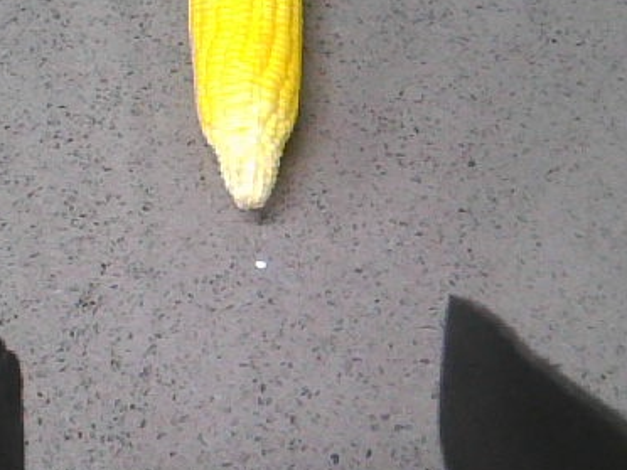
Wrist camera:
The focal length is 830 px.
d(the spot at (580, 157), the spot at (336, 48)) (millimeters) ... 116
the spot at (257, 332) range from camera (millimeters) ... 308
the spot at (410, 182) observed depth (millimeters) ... 350
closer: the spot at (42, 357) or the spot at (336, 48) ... spot at (42, 357)
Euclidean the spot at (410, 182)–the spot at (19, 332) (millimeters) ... 166
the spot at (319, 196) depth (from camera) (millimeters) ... 342
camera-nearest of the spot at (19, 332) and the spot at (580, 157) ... spot at (19, 332)
